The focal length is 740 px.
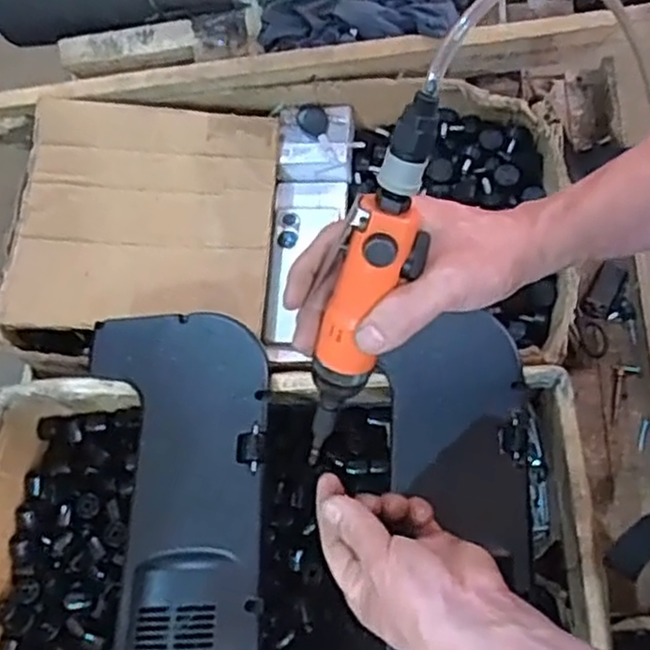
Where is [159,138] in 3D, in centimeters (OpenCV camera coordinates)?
(-18.4, -20.9, 82.7)

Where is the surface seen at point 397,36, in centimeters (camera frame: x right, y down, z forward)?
(8.0, -32.1, 78.9)

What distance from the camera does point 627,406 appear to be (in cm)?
84.2

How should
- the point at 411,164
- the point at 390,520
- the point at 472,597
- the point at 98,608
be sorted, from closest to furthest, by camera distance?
the point at 411,164 < the point at 472,597 < the point at 390,520 < the point at 98,608

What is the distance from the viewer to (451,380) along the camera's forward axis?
0.665 m

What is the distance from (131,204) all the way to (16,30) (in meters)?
0.346

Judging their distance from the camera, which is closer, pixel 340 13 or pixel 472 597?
pixel 472 597

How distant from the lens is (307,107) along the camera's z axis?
83.9cm

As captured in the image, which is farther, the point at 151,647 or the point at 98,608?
the point at 98,608

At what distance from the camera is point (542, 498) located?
0.716 m

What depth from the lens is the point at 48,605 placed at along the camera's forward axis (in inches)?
29.36

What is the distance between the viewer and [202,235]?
798 mm

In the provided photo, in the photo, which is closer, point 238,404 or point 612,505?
point 238,404

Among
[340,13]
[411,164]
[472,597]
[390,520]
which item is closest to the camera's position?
[411,164]

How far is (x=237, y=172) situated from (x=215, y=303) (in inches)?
6.07

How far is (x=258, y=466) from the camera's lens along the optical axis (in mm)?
638

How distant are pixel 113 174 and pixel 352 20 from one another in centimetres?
31.5

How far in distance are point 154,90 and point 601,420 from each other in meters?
0.627

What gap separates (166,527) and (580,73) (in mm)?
810

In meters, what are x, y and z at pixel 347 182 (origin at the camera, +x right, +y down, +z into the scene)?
(0.026, -0.165, 0.846)

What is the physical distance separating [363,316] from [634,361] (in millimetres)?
523

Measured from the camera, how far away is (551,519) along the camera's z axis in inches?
28.01

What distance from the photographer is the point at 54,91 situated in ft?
2.704
